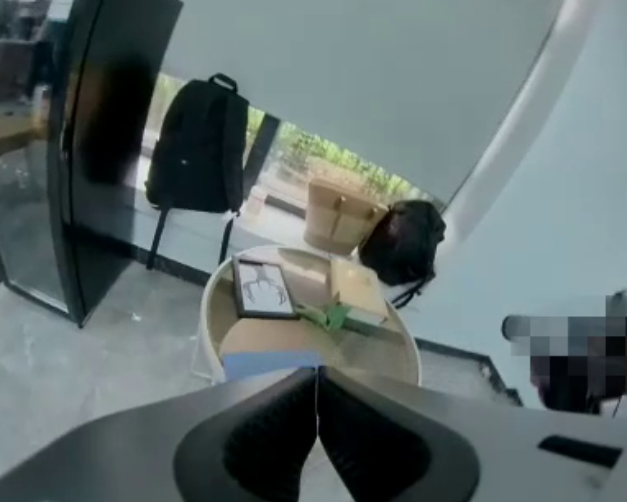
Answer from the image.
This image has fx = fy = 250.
(1) Say the depth of the point at (194, 296).
(A) 108.2 cm
(B) 179.3 cm
(C) 297.3 cm
(D) 65.3 cm
Solution: (A)
(2) Say the depth of the point at (478, 304).
(A) 37.5 cm
(B) 20.6 cm
(C) 68.3 cm
(D) 124.4 cm
Solution: (D)
(3) Say the depth of the table near (222, 337).
(A) 96.0 cm
(B) 49.3 cm
Solution: (B)
